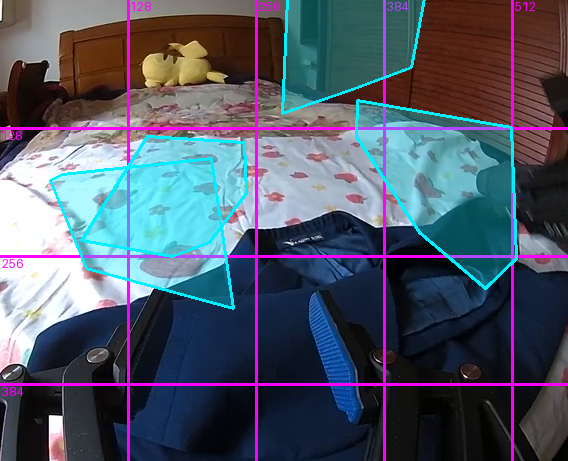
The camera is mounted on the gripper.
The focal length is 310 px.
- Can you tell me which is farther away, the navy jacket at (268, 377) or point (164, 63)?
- Point (164, 63).
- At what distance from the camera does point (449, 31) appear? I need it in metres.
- Roughly 0.87 m.
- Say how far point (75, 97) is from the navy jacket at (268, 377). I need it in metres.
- Roughly 1.91 m.
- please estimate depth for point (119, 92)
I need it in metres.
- Roughly 1.44 m.
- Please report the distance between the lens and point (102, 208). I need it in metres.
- Roughly 0.38 m.
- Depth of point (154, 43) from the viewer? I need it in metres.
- Roughly 1.57 m.
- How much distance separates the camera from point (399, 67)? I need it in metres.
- Roughly 1.17 m.
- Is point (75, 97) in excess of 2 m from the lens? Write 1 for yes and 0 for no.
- 0
